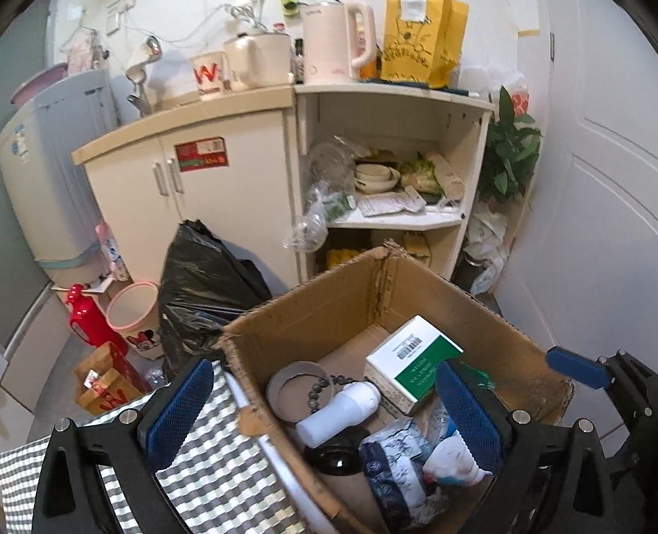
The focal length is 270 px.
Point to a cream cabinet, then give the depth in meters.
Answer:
(219, 191), 0.648 meters

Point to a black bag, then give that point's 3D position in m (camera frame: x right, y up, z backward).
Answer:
(205, 296), at (-0.334, -0.079, -0.684)

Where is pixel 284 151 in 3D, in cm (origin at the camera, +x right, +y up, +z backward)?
(-10.1, 26.5, -58.1)

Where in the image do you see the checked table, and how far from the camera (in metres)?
[211, 487], 0.191 metres

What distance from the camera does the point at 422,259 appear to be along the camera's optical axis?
1.046m

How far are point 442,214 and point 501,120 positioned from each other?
1.181 ft

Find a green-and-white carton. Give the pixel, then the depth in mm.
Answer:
(411, 362), 274 mm

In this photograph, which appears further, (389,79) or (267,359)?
(389,79)

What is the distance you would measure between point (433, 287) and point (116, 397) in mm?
883

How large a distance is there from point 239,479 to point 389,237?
1043 mm

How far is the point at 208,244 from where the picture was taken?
0.646 m

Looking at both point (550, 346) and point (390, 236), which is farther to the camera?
point (390, 236)

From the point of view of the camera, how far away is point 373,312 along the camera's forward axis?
39.3cm

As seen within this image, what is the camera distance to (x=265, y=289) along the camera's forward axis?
2.372 feet

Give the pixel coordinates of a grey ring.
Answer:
(290,392)

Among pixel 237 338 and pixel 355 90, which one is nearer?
pixel 237 338

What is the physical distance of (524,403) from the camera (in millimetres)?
225

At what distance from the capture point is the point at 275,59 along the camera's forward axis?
0.496 m

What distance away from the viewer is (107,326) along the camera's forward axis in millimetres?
779

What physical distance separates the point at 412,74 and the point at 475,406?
751 mm

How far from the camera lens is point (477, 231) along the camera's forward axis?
2.938ft

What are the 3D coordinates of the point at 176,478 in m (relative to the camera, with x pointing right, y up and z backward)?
(-0.166, -0.227, -0.193)

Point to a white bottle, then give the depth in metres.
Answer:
(339, 415), 0.252 metres
